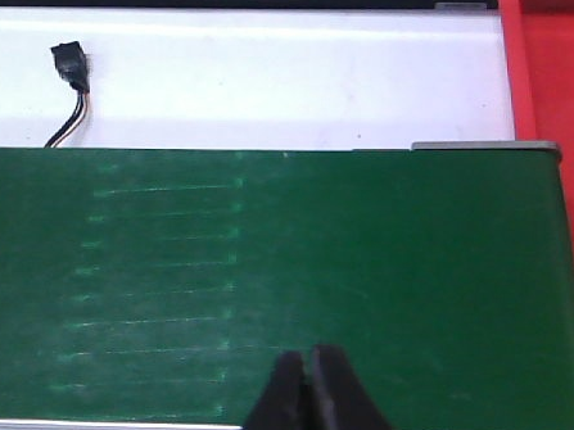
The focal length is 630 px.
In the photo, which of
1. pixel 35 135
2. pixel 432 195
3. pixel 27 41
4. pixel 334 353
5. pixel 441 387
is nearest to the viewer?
pixel 334 353

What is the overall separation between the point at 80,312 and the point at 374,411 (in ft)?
0.816

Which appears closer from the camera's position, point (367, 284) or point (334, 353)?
point (334, 353)

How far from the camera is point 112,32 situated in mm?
492

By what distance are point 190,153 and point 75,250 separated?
0.260ft

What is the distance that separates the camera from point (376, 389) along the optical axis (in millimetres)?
282

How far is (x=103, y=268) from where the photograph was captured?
32.1 cm

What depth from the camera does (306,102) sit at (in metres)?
0.448

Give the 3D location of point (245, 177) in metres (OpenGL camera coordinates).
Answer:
(-0.022, 0.020, -0.340)

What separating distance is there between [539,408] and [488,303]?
0.168 feet

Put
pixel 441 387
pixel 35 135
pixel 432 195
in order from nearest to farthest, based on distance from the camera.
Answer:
pixel 441 387 < pixel 432 195 < pixel 35 135

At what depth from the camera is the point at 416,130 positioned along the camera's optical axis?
430 mm

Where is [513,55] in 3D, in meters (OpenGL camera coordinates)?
(0.149, 0.105, -0.416)

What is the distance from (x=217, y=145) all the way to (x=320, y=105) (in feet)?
0.254

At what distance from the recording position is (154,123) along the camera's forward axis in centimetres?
44.8

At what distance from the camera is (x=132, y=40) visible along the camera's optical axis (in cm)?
48.7

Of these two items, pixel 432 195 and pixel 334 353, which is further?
pixel 432 195

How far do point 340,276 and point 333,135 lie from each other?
0.150 metres

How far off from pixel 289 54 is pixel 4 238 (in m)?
0.240

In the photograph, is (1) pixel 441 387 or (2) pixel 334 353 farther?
(1) pixel 441 387

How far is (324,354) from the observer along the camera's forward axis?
4.35 inches

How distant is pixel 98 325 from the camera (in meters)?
0.306

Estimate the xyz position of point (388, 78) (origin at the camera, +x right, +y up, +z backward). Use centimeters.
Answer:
(7.3, 9.7, -45.3)
